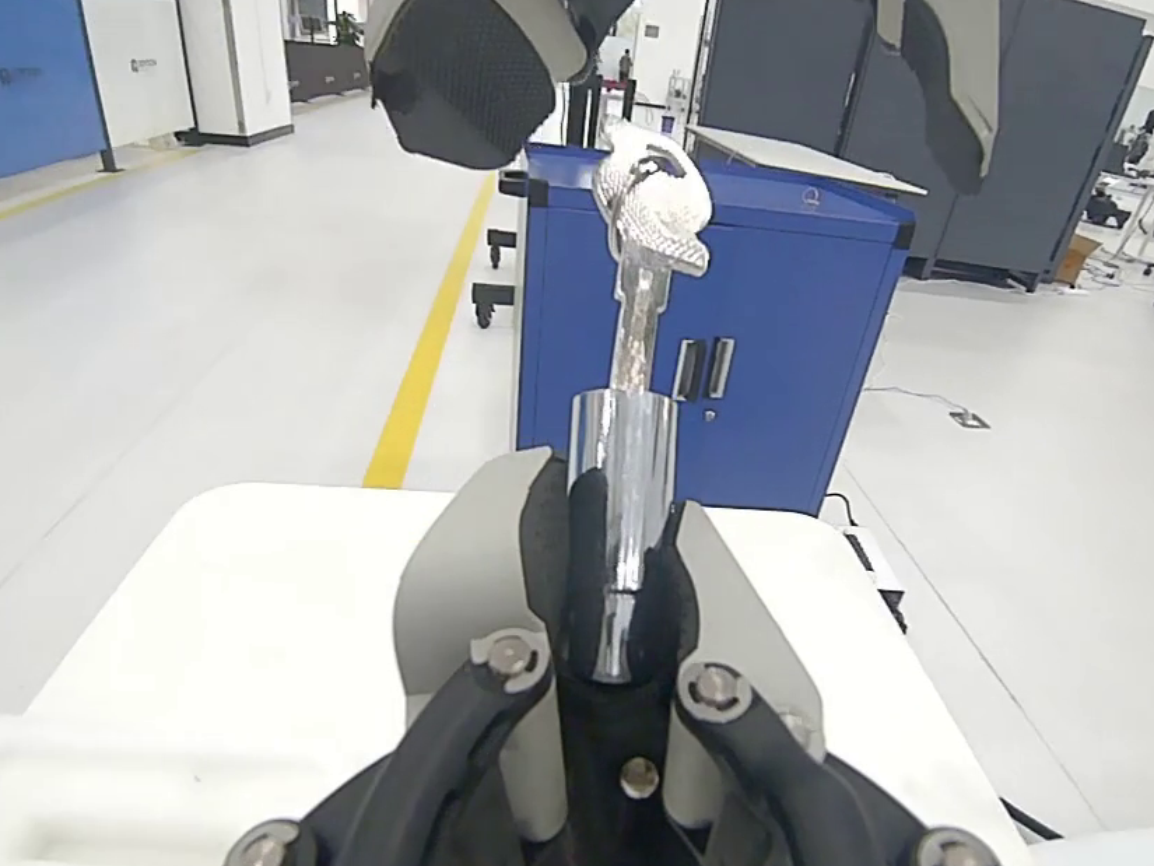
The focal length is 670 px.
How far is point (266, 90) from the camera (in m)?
5.301
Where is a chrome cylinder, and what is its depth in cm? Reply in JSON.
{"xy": [627, 431], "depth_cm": 11.5}
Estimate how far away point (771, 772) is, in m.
0.078
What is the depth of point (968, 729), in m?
1.333
